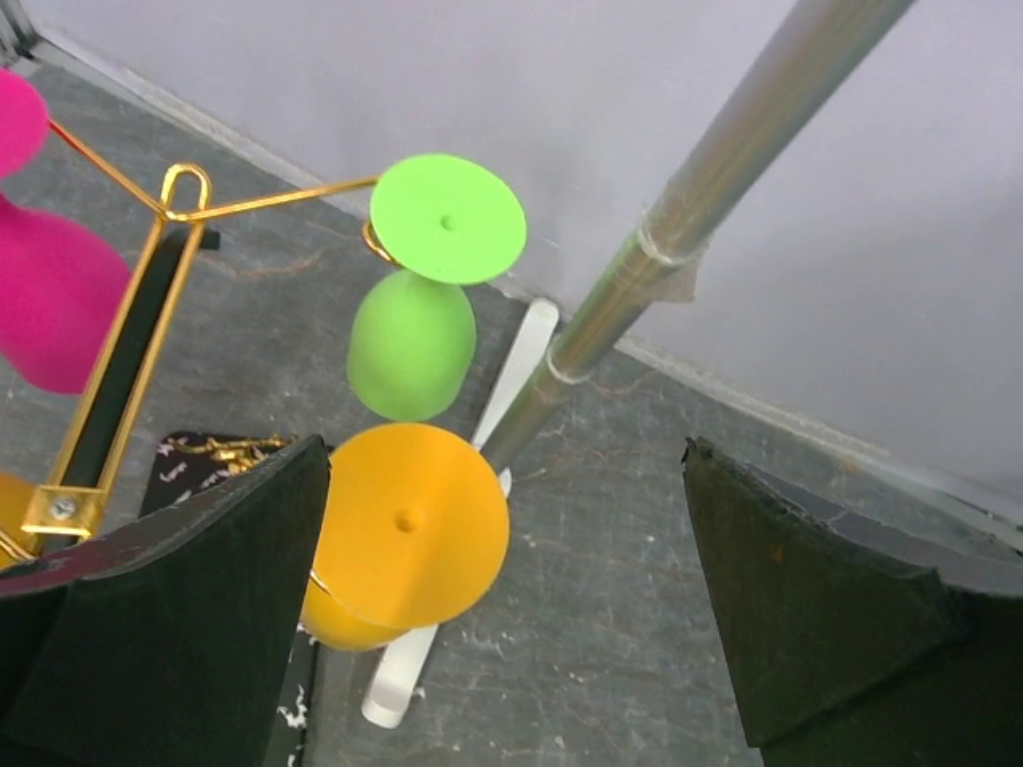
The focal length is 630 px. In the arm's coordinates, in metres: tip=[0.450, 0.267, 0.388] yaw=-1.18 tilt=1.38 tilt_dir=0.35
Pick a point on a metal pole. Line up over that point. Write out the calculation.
Metal pole: pixel (825, 35)
Spot straight below the gripper: (451, 544)
Gap right in the image ~ 0.056 m
Gap up in the image ~ 0.075 m
Image right, in the arm's axes = (cos(yaw), sin(yaw)) = (cos(-1.18), sin(-1.18)) = (0.381, -0.925)
Image up, in the arm's axes = (-sin(yaw), cos(yaw)) = (0.925, 0.381)
Move = gap right * image right + gap up * image up = 0.056 * (0.381, -0.925) + 0.075 * (0.925, 0.381) = (0.091, -0.023) m
New position = tip + move = (0.450, 0.267) + (0.091, -0.023) = (0.541, 0.244) m
Length of the move = sqrt(0.091**2 + (-0.023)**2) = 0.094 m
Lined up to begin with (within 0.02 m)? 0.094 >= 0.02, so no
